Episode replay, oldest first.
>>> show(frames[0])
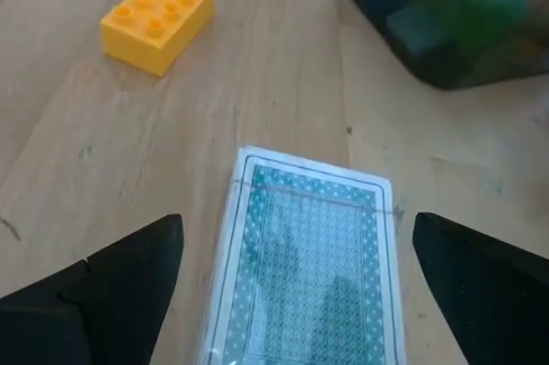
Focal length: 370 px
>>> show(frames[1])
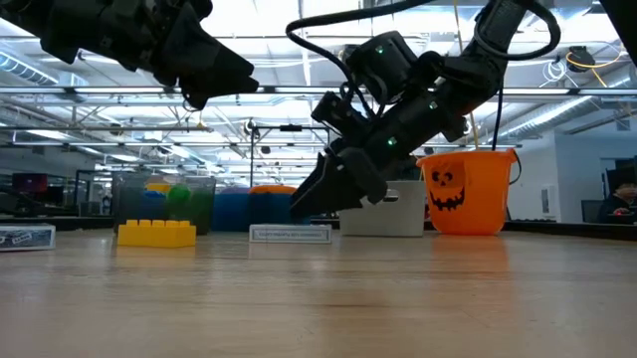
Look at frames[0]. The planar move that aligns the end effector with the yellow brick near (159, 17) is 0.061 meters left and 0.062 meters up.
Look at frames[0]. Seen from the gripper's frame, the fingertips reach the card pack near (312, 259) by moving 0.009 meters right, 0.029 meters down and 0.025 meters forward.
